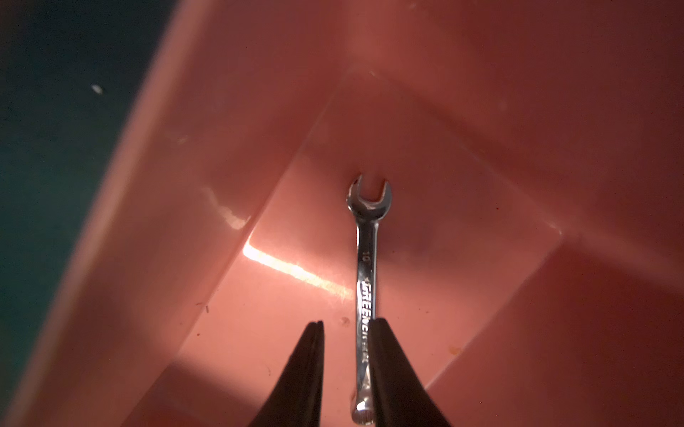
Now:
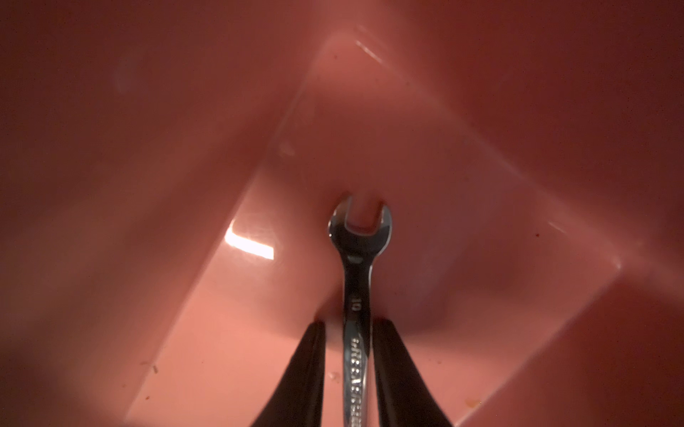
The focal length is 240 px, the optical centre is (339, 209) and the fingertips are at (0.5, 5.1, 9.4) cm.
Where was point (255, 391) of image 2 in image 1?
[284, 334]
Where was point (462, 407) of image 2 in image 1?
[446, 354]
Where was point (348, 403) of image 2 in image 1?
[360, 340]
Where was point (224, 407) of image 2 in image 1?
[257, 345]
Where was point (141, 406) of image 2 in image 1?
[192, 342]
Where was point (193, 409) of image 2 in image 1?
[234, 346]
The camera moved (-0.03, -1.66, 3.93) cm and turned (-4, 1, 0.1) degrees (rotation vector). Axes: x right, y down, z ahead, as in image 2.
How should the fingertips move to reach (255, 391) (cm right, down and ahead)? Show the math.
Match in image 1: (284, 334)
Lens distortion: small
Corrected for the turn = (284, 334) rotated by (4, -1, -0.1) degrees = (282, 314)
Shift in y = 314 − 391 = -77 px
Pixels from centre = 314 − 209 = 105 px
Depth = (focal length × move down − pixels from centre × move ahead) ÷ shift = (240 × (-1.66) − 105 × 3.93) ÷ (-77) = (-398.4 − 412.65) ÷ (-77) = -811.05 ÷ (-77) = 10.5 cm
Right of the camera ≈ -3.7 cm
Down from the camera ≈ 7.5 cm
From the fingertips = (right, down, depth) − fingertips = (-3.7, 7.5, 10.5) − (0.5, 5.1, 9.4) = (-4.2, 2.4, 1.1) cm
Between the fingers? no
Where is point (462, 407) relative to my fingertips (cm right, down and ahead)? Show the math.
Match in image 1: (446, 354)
Lens distortion: small
Corrected for the turn = (446, 354) rotated by (4, -1, -0.1) degrees = (437, 331)
Shift in y = 331 − 407 = -76 px
Pixels from centre = 331 − 209 = 122 px
Depth = (focal length × move down − pixels from centre × move ahead) ÷ shift = (240 × (-1.66) − 122 × 3.93) ÷ (-76) = (-398.4 − 479.46) ÷ (-76) = -877.86 ÷ (-76) = 11.6 cm
Right of the camera ≈ 6.0 cm
Down from the camera ≈ 9.0 cm
From the fingertips = (right, down, depth) − fingertips = (6.0, 9.0, 11.6) − (0.5, 5.1, 9.4) = (5.5, 3.9, 2.2) cm
Between the fingers? no
